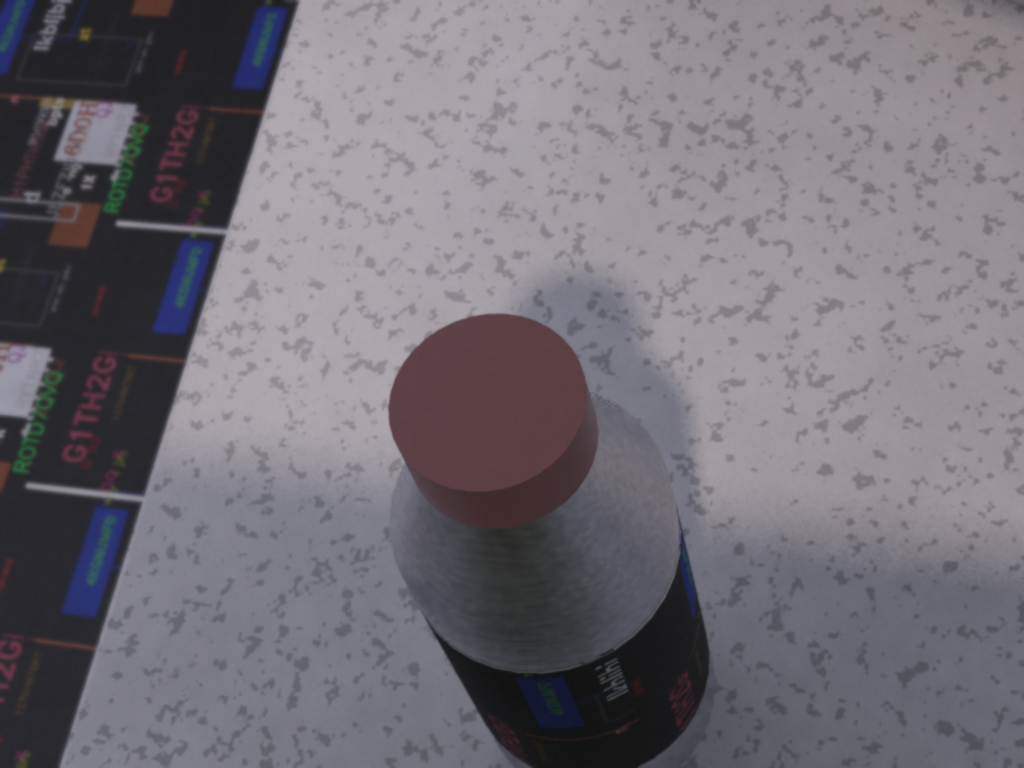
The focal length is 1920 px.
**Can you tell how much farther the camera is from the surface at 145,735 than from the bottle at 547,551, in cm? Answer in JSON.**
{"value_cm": 11.0}

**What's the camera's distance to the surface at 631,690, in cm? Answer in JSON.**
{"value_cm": 33.5}

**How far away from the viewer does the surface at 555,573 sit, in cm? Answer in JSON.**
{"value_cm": 29.8}

